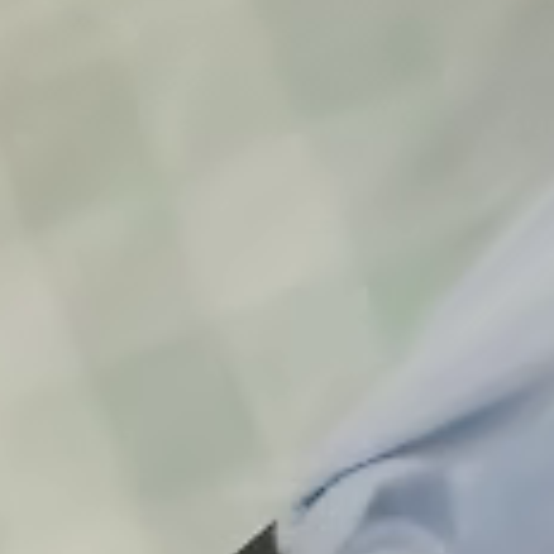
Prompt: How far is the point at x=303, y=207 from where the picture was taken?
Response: around 304 mm

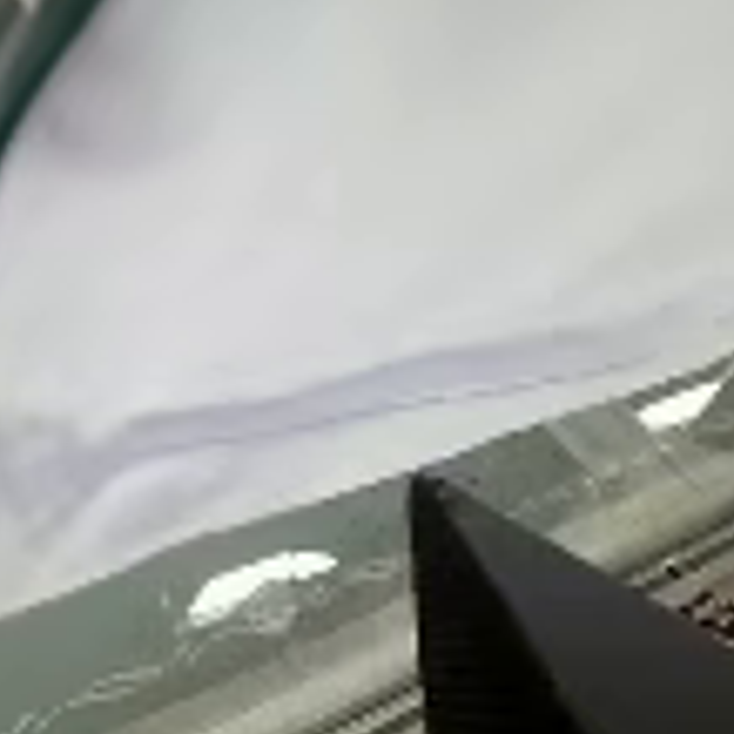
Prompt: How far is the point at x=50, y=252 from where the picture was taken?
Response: around 167 mm

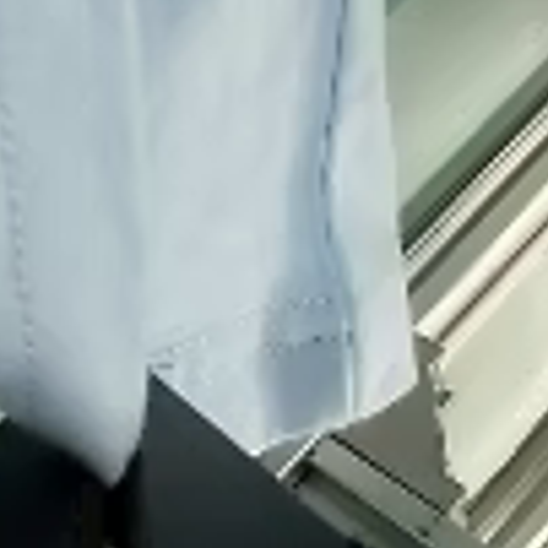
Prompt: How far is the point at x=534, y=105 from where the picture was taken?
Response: around 291 mm

